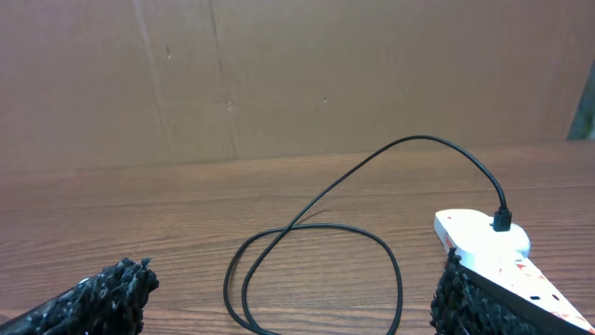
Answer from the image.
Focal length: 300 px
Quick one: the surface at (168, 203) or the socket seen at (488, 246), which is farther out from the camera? the surface at (168, 203)
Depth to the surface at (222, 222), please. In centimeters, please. 44.6 centimeters
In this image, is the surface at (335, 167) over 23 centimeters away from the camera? yes
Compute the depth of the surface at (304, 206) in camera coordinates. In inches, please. 18.4 inches
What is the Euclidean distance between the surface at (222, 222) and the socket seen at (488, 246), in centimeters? 33.3 centimeters
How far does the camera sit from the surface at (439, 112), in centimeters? 58.3 centimeters
